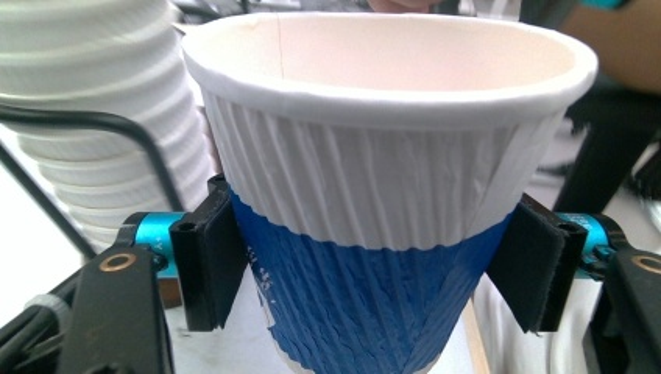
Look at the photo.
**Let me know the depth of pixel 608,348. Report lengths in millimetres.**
66 millimetres.

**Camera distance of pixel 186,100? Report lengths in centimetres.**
15.6 centimetres.

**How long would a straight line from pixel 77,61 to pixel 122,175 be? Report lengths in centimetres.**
4.9 centimetres.

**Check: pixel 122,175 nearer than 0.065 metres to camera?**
No.

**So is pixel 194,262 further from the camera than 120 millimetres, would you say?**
No.

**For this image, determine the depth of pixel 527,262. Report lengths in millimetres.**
82 millimetres.

